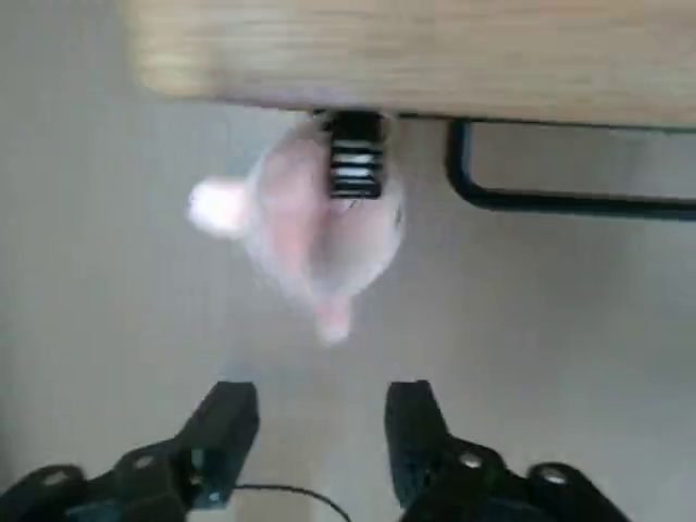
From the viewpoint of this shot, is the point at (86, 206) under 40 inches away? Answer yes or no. Yes.
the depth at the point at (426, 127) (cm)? Maybe 38.1 centimetres.
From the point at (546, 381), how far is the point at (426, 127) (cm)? Around 30.9 centimetres, point to point.
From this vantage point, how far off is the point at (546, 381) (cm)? Roughly 46.9 centimetres.
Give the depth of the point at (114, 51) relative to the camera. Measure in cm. Roughly 36.1 centimetres.
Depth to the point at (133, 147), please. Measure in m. That's 0.386 metres.
